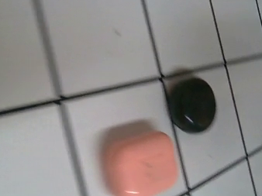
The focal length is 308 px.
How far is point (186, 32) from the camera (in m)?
0.287
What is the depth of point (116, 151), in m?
0.207
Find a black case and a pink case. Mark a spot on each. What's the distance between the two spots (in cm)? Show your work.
Black case: at (193, 104), depth ≈ 25.1 cm
Pink case: at (138, 165), depth ≈ 20.7 cm
Offset in the image plane ≈ 6.5 cm
Depth offset = 25.1 - 20.7 = 4.4 cm
Straight-line distance = √(offset in the image plane² + depth offset²) = √(6.5² + 4.4²) = 7.8 cm
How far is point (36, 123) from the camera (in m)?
0.191
